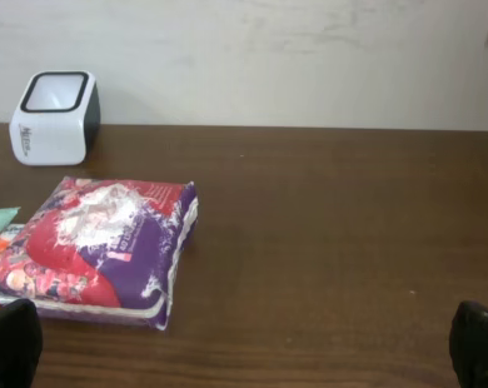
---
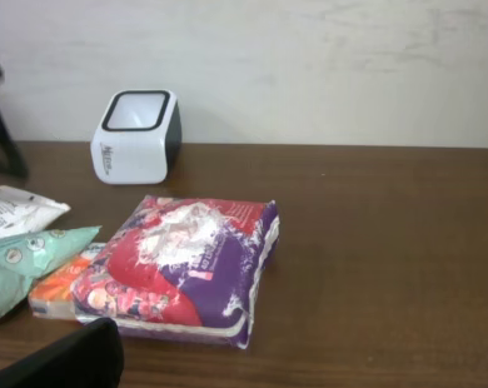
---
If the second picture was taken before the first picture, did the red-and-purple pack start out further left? no
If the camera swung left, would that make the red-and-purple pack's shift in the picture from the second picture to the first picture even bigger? no
